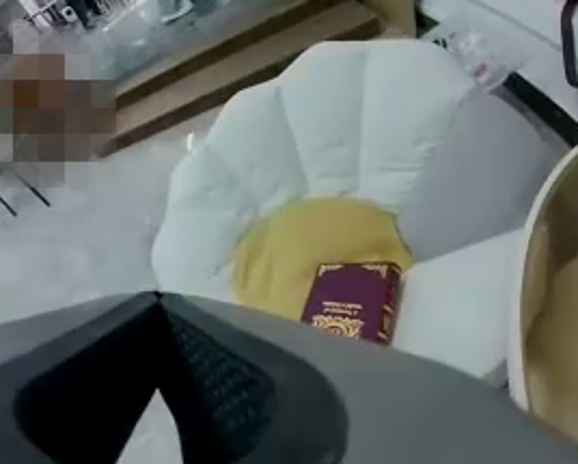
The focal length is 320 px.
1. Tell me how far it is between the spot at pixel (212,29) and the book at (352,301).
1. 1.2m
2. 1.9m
2
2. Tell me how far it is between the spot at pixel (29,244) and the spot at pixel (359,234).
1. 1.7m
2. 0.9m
1
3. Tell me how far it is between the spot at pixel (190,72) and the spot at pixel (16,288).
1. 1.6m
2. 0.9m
1
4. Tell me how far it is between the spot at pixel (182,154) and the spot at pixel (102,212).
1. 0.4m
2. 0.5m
2
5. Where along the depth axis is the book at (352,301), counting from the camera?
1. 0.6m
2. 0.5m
1
